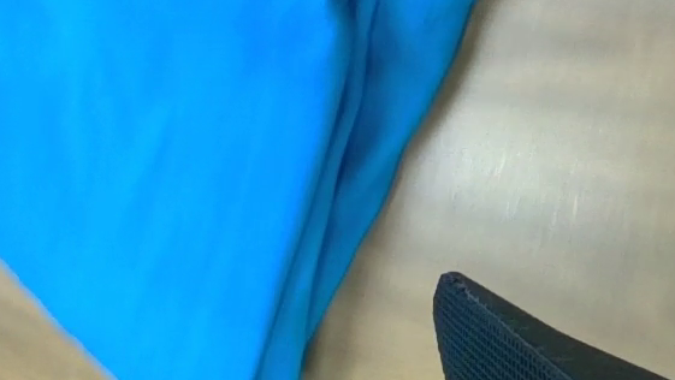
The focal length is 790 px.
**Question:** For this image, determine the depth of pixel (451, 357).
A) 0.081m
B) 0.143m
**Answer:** B

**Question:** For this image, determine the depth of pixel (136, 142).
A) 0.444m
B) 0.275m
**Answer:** B

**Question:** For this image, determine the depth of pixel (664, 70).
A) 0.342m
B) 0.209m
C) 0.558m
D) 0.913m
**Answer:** B

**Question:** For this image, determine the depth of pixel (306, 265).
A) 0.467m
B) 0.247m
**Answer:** B

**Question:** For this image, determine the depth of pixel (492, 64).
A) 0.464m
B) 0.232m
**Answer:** B

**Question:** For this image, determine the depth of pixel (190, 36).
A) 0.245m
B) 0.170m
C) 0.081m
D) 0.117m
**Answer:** A

